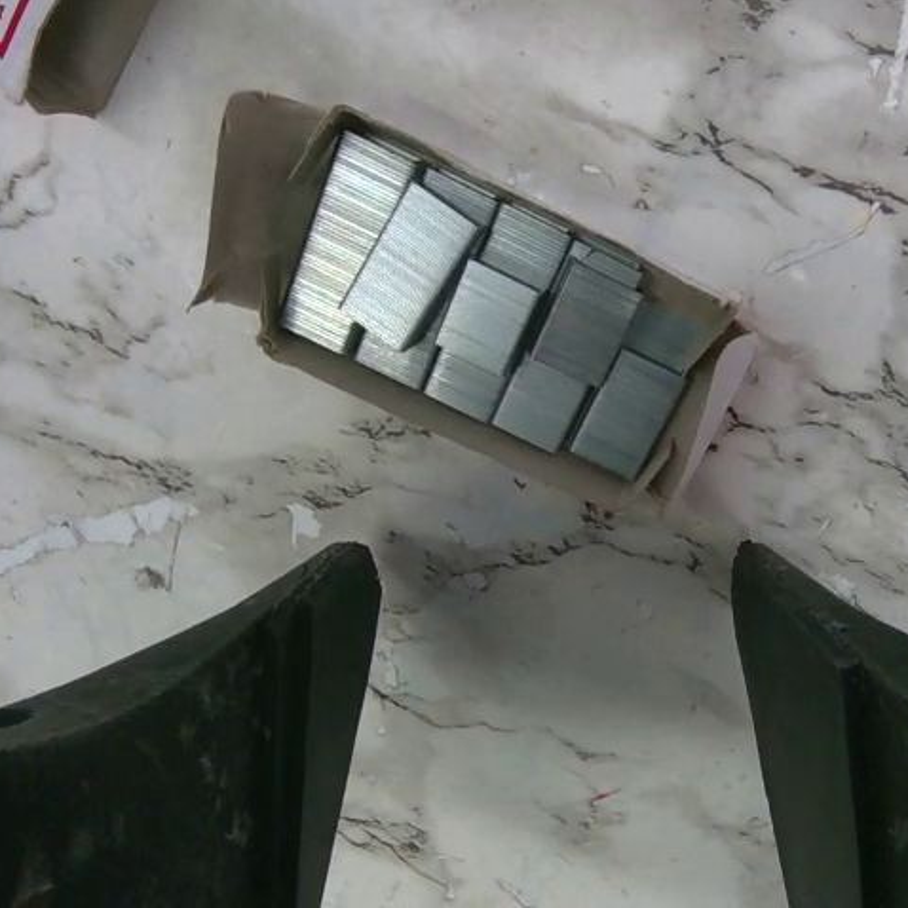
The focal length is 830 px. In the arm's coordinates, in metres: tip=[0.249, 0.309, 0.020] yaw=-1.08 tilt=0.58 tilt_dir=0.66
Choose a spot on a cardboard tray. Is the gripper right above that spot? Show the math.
Cardboard tray: pixel (276, 139)
Where the gripper would land: (556, 547)
Offset right in the picture ≈ -0.044 m
Offset up in the picture ≈ 0.072 m
Picture right, in the arm's axes = (cos(yaw), sin(yaw)) = (cos(-1.08), sin(-1.08)) = (0.471, -0.882)
Picture up, in the arm's axes = (-sin(yaw), cos(yaw)) = (0.882, 0.471)
Move = offset right × picture right + offset up × picture up = -0.044 × (0.471, -0.882) + 0.072 × (0.882, 0.471) = (0.043, 0.073) m
New position = tip + move = (0.249, 0.309) + (0.043, 0.073) = (0.292, 0.382) m
Distance to move = √(0.043² + 0.073²) = 0.085 m
Lined up (within 0.02 m)? 0.085 ≥ 0.02, so no
